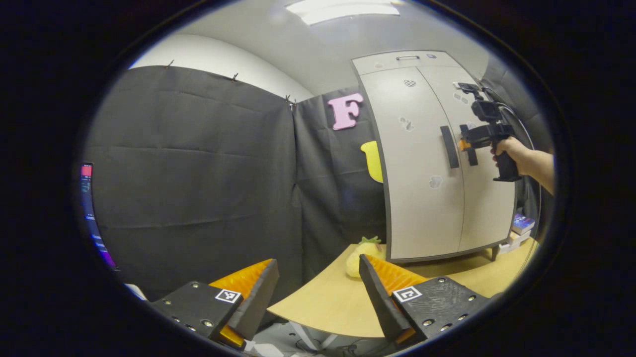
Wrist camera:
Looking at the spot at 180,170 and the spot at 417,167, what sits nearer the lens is the spot at 417,167.
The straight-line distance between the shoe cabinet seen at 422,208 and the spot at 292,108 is 1384 millimeters.
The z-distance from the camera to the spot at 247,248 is 768 millimeters.
